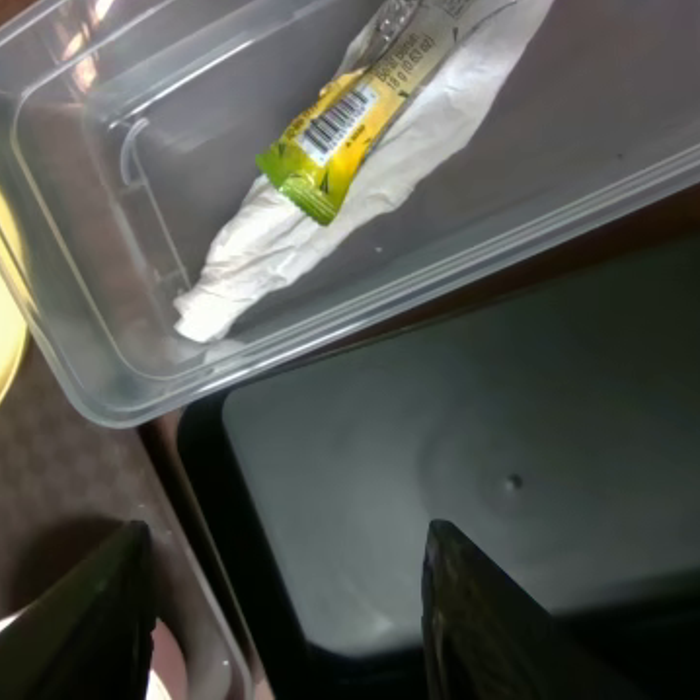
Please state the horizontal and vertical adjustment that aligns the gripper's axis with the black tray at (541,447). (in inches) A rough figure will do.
5 right; 4 down
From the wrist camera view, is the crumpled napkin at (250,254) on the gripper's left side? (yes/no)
Yes
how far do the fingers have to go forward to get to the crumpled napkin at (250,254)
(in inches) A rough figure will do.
8
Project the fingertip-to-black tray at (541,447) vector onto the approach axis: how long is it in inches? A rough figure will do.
7
